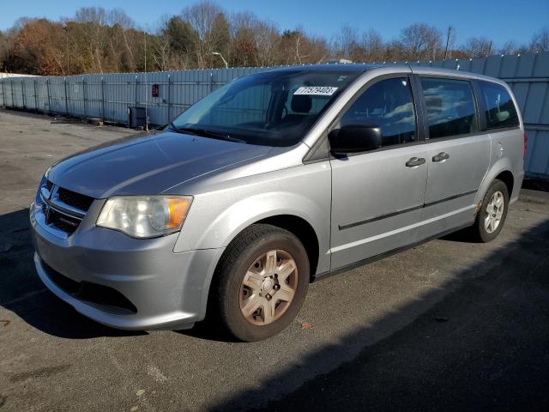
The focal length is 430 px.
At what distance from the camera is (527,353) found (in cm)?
279

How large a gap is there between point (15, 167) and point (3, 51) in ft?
243

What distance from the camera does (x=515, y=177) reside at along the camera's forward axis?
5.04m

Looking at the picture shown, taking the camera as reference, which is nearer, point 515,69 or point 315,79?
point 315,79

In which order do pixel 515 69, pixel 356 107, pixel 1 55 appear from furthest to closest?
pixel 1 55 → pixel 515 69 → pixel 356 107

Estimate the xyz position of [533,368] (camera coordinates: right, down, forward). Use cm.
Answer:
(156, 98, 262)

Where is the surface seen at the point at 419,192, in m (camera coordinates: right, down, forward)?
(1.21, -0.11, 3.63)

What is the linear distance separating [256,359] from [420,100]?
98.4 inches

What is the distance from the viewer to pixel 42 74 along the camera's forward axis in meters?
62.4

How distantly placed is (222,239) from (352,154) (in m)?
1.22

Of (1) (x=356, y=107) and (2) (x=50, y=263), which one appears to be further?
(1) (x=356, y=107)

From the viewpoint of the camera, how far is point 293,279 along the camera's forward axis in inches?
115

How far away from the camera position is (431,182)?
3738 mm

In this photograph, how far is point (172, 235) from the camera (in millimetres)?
2342

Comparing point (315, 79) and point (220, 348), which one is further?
point (315, 79)

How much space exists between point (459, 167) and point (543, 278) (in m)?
1.30

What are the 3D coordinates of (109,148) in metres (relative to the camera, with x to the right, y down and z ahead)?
(-1.22, -0.43, 3.20)

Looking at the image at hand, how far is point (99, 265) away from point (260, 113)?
68.1 inches

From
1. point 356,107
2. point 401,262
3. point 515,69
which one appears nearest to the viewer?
point 356,107

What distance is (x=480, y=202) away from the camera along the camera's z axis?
454cm

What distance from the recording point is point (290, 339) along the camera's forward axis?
2891 mm

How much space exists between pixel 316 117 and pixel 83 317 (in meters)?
2.14

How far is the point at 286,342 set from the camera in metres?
2.85
